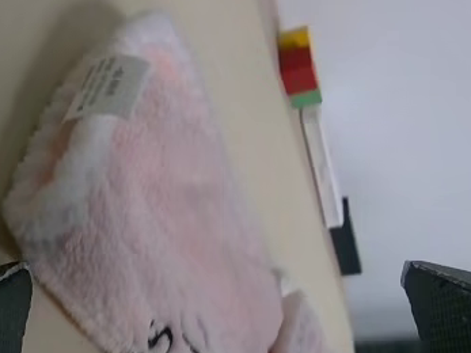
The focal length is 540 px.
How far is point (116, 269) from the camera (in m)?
0.117
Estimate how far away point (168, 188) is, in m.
0.150
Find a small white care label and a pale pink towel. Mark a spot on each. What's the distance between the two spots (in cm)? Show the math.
Small white care label: pixel (113, 83), depth ≈ 11.8 cm
Pale pink towel: pixel (149, 273), depth ≈ 13.2 cm
Gap across the image ≈ 4.4 cm
Depth gap = 13.2 - 11.8 = 1.4 cm
Total distance = √(gap across the image² + depth gap²) = √(4.4² + 1.4²) = 4.6 cm
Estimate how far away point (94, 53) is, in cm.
12.9
